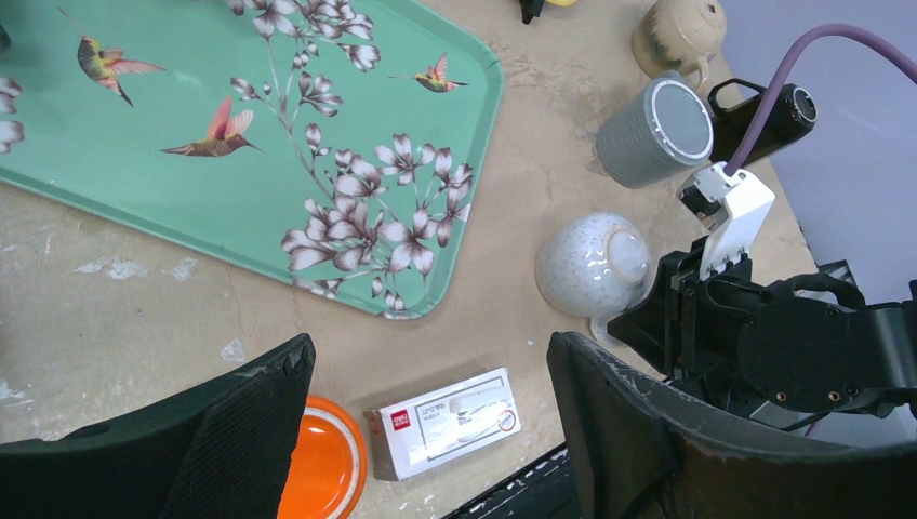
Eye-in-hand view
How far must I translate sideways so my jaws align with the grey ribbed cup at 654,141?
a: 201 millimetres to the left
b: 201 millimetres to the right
b: 201 millimetres to the right

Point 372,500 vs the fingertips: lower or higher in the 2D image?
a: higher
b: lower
b: lower

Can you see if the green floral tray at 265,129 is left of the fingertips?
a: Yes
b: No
a: Yes

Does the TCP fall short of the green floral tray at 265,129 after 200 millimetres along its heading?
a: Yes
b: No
a: Yes

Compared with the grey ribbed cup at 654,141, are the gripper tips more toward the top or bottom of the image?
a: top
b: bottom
b: bottom

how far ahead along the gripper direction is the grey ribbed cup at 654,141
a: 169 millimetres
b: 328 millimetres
b: 328 millimetres

